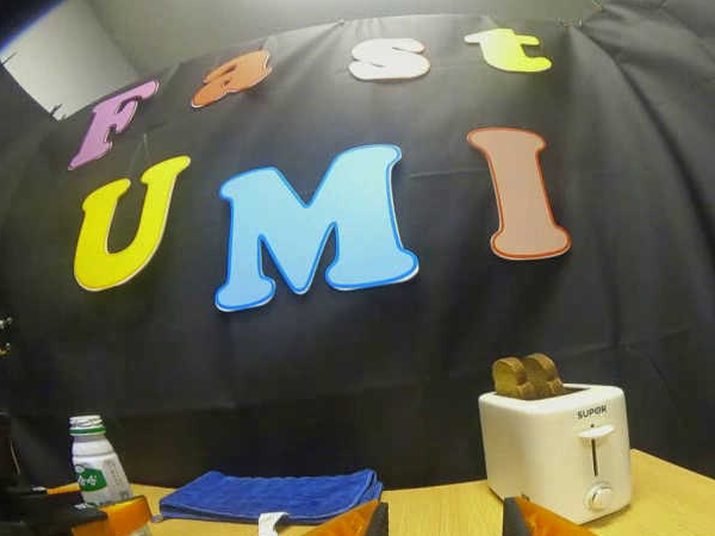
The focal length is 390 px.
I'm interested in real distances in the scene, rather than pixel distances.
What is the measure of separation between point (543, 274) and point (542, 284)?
0.020 metres

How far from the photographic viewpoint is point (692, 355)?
1.374 ft

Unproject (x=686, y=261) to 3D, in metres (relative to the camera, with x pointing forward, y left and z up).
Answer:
(0.468, -0.541, 0.047)

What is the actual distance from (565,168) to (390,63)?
1.816ft

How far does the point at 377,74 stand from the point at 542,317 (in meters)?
0.766

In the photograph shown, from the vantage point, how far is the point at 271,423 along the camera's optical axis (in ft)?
1.916

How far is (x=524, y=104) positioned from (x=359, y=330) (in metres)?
0.678

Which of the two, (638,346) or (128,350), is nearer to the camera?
(638,346)

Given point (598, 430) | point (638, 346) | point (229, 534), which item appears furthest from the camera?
point (638, 346)

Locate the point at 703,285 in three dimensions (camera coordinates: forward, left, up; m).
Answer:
(0.431, -0.549, 0.004)

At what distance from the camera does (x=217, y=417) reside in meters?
0.594

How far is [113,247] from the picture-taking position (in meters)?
0.693

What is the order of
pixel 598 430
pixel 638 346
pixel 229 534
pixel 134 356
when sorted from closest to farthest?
pixel 598 430 < pixel 229 534 < pixel 638 346 < pixel 134 356

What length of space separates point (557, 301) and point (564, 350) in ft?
0.318

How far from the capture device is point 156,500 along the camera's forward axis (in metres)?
0.509

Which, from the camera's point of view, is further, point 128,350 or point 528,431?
point 128,350

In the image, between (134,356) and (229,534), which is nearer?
(229,534)

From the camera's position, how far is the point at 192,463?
23.21 inches

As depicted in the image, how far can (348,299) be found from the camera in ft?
2.030

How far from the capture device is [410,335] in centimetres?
59.1

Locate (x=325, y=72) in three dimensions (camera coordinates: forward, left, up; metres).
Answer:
(0.878, 0.110, 0.589)

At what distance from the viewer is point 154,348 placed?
63.4cm

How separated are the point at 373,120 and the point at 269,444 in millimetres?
744
